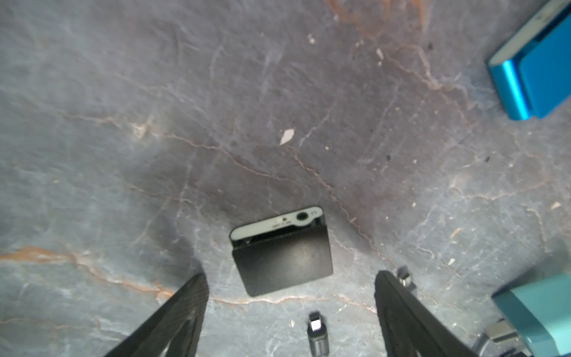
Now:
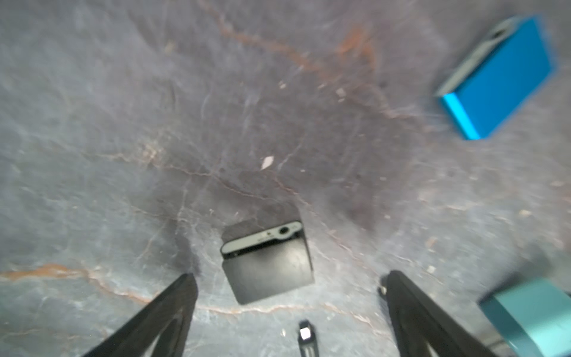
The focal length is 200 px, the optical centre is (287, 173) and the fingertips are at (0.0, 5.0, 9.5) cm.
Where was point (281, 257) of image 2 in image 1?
[299, 247]
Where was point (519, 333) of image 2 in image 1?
[536, 328]
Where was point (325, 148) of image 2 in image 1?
[355, 122]
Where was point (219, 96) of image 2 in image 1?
[233, 49]
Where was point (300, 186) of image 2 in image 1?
[323, 167]
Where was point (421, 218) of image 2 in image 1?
[449, 208]
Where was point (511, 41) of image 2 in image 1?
out of view
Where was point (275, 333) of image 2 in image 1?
[283, 324]
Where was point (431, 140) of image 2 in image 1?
[474, 118]
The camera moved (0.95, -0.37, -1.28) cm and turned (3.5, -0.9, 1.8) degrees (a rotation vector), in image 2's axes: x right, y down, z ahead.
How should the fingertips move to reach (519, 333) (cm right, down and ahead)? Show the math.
Match in image 1: (536, 328)
Lens distortion: small
Without the rotation = (536, 328) rotated by (-3.5, 0.9, -1.8) degrees = (563, 343)
Disparity in x = 563 − 519 = 44 px
Pixels from centre = 563 − 287 = 276 px
Depth = (focal length × move right − pixels from centre × move ahead) / disparity = (200 × 0.95 − 276 × (-1.28)) / 44 = (190 − (-353.28)) / 44 = 543.28 / 44 = 12.3 cm
Right of the camera ≈ 14.3 cm
Down from the camera ≈ 9.3 cm
Offset = (right, down, depth) − fingertips = (14.3, 9.3, 12.3) − (0.0, 5.0, 9.5) = (14.3, 4.3, 2.8) cm
Would closing now pinch that exact spot? no
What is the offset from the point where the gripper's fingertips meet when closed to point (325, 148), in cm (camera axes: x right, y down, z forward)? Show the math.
Match in image 1: (355, 122)
Lens distortion: small
Without the rotation = (355, 122) rotated by (-3.5, 0.9, -1.8) degrees = (356, 132)
Disparity in x = 356 − 325 = 31 px
Pixels from centre = 356 − 287 = 69 px
Depth = (focal length × move right − pixels from centre × move ahead) / disparity = (200 × 0.95 − 69 × (-1.28)) / 31 = (190 − (-88.32)) / 31 = 278.32 / 31 = 9.0 cm
Right of the camera = (x − centre x) × depth / focal length = (325 − 287) × 9.0 / 200 = 1.7 cm
Down from the camera = (y − centre y) × depth / focal length = (148 − 173) × 9.0 / 200 = -1.1 cm
Offset = (right, down, depth) − fingertips = (1.7, -1.1, 9.0) − (0.0, 5.0, 9.5) = (1.7, -6.1, -0.5) cm
Would closing now pinch that exact spot? no
